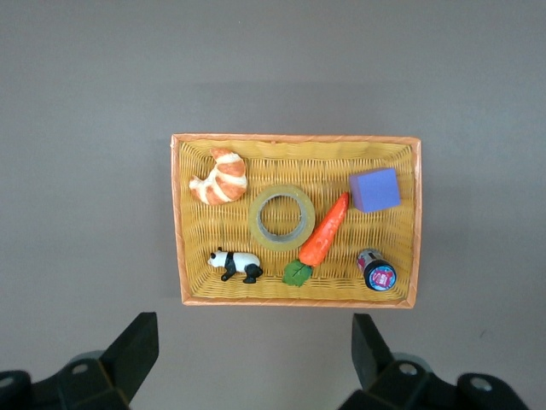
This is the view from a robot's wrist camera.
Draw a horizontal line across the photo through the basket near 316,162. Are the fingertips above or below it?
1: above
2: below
2

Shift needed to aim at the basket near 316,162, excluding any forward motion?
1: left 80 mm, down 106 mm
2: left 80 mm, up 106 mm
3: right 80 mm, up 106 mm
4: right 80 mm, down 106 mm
3

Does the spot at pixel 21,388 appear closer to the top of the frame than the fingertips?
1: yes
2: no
2

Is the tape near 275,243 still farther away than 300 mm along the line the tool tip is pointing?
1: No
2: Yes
2

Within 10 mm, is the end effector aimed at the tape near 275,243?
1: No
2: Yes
1

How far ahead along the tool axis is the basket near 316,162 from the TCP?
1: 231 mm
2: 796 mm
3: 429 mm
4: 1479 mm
3

